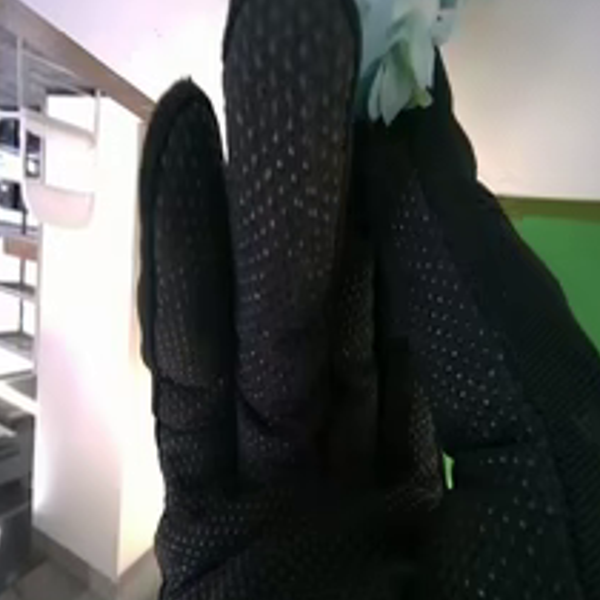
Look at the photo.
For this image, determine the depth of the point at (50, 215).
2.35 meters

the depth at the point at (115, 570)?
2.75 meters

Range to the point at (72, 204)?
2.38 meters

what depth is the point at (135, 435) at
2.83 meters

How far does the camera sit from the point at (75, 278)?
2.82 meters

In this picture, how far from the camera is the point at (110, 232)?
2.71 meters

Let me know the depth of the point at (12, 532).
3.04 meters

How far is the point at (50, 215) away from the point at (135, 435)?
1.20 meters

